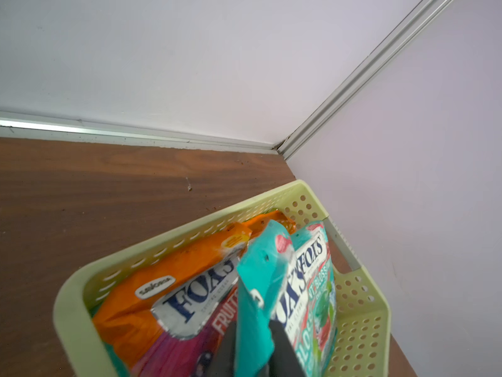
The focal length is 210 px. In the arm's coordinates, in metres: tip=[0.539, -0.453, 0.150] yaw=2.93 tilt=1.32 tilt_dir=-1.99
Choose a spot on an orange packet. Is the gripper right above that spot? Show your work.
Orange packet: at (173, 281)
Going straight down, the gripper lands at: (252, 325)
Gap right in the image ~ -0.024 m
Gap up in the image ~ 0.033 m
Image right, in the arm's axes = (cos(yaw), sin(yaw)) = (cos(2.93), sin(2.93)) = (-0.978, 0.210)
Image up, in the arm's axes = (-sin(yaw), cos(yaw)) = (-0.210, -0.978)
Move = gap right * image right + gap up * image up = -0.024 * (-0.978, 0.210) + 0.033 * (-0.210, -0.978) = (0.017, -0.037) m
Target = tip + move = (0.539, -0.453) + (0.017, -0.037) = (0.556, -0.490) m
Length of the move = sqrt(0.017**2 + (-0.037)**2) = 0.041 m
Lined up (within 0.02 m)? 0.041 >= 0.02, so no
